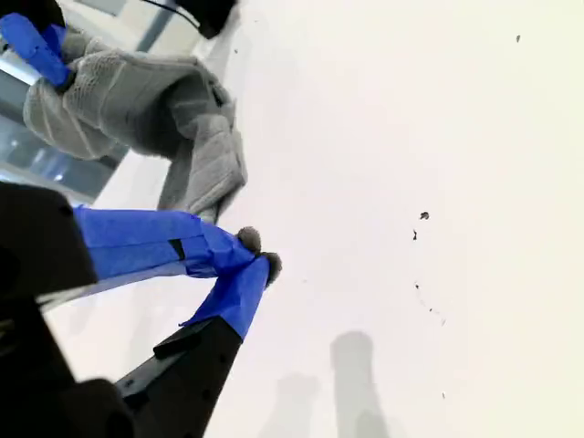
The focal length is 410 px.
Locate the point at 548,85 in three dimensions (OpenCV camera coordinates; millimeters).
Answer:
(92, -48, 150)

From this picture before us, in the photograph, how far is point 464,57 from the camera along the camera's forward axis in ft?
0.628

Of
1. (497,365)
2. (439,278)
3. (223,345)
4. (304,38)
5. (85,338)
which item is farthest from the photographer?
(85,338)

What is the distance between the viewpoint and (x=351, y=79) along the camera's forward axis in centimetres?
26.4

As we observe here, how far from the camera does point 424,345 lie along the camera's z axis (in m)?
0.142

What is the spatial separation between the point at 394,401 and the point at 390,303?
0.035 metres

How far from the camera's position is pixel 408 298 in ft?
0.510

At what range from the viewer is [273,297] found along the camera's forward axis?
0.222m

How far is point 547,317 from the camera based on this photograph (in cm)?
11.7

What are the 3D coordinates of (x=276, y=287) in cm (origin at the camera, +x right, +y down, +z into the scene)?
(-1.0, 3.8, 22.4)

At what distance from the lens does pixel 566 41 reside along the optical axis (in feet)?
0.502

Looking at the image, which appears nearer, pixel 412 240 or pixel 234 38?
pixel 412 240

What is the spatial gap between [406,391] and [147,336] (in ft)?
0.791

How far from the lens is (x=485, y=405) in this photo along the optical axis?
119 millimetres

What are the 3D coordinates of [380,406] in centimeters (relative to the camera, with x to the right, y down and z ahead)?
(3.0, 6.6, 14.4)

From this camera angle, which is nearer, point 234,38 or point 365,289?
point 365,289

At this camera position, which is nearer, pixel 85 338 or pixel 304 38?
pixel 304 38

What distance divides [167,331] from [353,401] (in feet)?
0.607

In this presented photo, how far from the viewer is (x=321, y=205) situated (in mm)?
225

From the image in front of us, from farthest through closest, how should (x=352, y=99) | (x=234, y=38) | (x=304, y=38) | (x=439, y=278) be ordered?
(x=234, y=38), (x=304, y=38), (x=352, y=99), (x=439, y=278)

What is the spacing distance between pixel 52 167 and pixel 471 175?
2.495m

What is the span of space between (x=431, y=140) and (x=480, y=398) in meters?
0.107

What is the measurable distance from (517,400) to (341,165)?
14.4 cm
